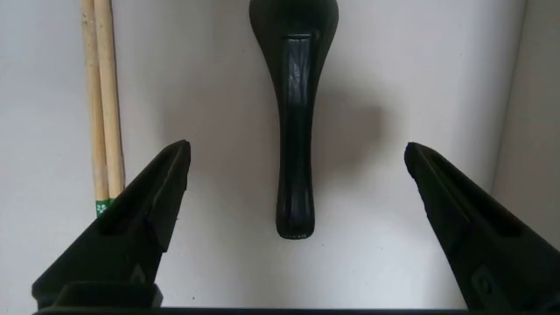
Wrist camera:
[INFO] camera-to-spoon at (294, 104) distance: 145mm
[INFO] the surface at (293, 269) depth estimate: 194mm
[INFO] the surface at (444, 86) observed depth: 162mm
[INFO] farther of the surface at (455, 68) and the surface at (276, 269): the surface at (276, 269)
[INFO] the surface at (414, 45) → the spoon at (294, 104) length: 77mm
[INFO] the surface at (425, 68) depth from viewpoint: 160mm
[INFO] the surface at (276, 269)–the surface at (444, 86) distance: 154mm
